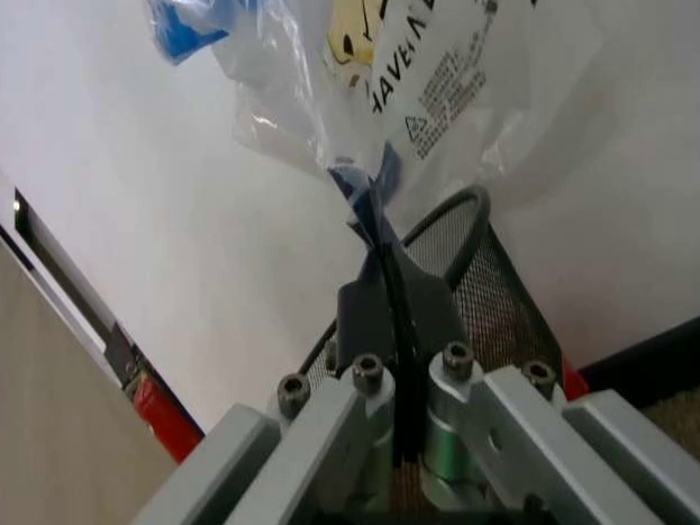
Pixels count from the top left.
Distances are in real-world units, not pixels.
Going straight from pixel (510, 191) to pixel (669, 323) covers 17.3 cm.
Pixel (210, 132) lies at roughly 50.8 cm from the camera.
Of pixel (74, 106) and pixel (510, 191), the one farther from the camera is pixel (74, 106).
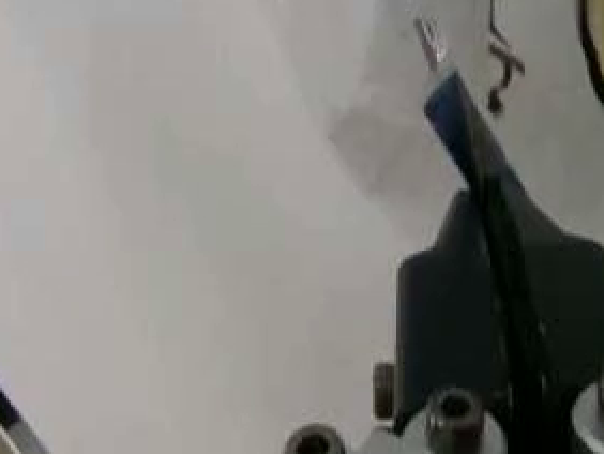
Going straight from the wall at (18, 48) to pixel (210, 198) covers 19.5 cm.
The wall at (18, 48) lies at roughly 55.9 cm from the camera.
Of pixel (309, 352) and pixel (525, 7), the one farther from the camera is pixel (309, 352).
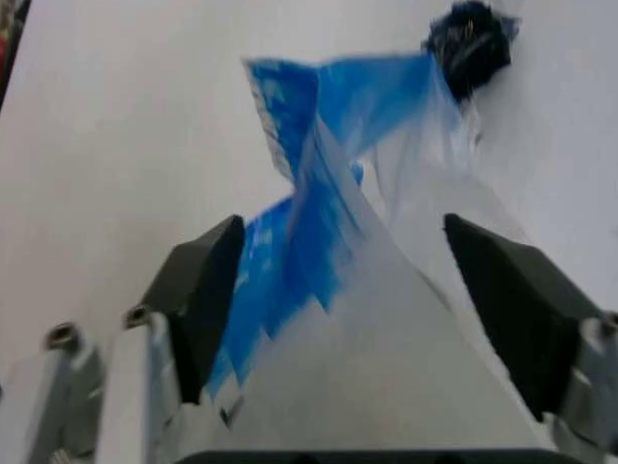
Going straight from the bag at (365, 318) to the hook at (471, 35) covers 18.3 cm.
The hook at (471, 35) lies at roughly 23.6 cm from the camera.
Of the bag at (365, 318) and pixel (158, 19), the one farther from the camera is pixel (158, 19).
